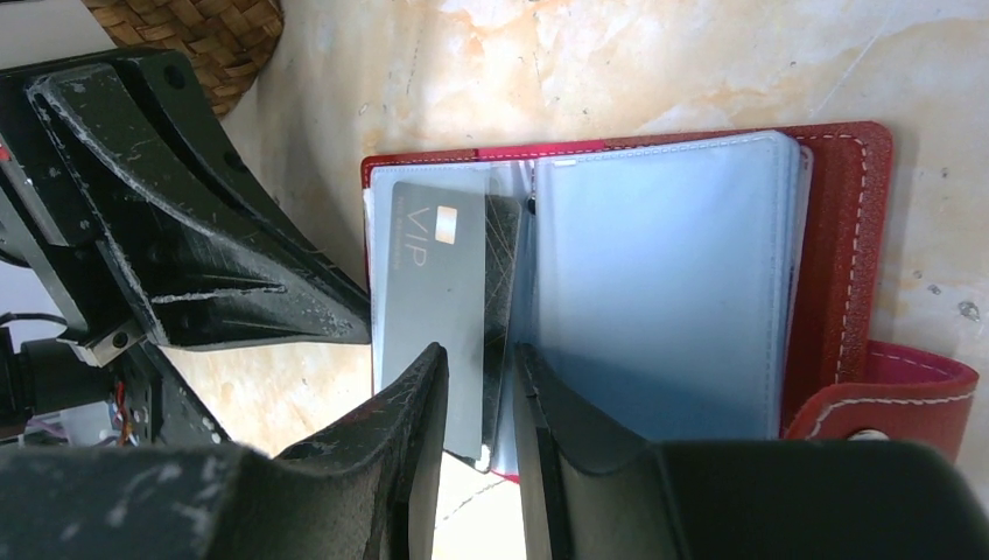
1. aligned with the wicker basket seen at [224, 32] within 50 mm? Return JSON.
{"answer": false}
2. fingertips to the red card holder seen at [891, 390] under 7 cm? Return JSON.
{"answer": false}
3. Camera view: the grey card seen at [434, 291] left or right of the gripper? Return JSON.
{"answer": "left"}
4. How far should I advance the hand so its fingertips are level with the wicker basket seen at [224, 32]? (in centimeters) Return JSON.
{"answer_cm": 14.1}
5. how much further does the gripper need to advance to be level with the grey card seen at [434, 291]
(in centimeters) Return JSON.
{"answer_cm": 2.2}
